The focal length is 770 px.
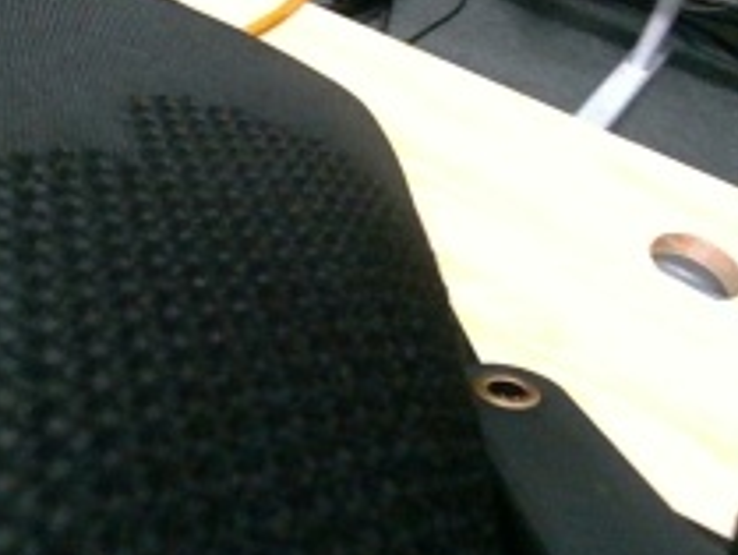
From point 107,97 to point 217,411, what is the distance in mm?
32

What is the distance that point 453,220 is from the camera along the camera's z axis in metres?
0.433

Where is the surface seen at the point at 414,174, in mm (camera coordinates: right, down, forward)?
(25, -60, 454)

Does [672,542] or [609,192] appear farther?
[609,192]

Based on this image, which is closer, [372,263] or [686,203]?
[372,263]

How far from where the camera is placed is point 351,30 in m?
0.549

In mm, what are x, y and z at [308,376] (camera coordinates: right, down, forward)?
(-5, 8, 61)

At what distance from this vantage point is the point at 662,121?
65.34 inches

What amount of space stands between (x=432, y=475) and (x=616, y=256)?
394 mm

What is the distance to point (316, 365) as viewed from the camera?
2.44 inches

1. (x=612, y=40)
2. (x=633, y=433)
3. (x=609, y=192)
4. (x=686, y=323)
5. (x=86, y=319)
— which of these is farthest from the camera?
(x=612, y=40)

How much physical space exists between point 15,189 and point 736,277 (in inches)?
17.55

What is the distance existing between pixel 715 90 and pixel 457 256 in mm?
1578

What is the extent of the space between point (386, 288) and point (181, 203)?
0.021 metres

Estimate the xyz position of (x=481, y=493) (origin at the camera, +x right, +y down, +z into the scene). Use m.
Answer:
(0.009, 0.019, 0.071)

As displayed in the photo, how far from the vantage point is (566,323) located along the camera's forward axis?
1.309 ft

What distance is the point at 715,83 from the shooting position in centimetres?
179.9

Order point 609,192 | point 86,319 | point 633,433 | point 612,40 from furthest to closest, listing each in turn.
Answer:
point 612,40, point 609,192, point 633,433, point 86,319

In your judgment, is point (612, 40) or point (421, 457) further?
point (612, 40)

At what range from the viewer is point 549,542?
67 millimetres

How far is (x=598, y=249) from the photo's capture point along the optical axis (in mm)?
440

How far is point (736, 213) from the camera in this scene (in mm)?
482
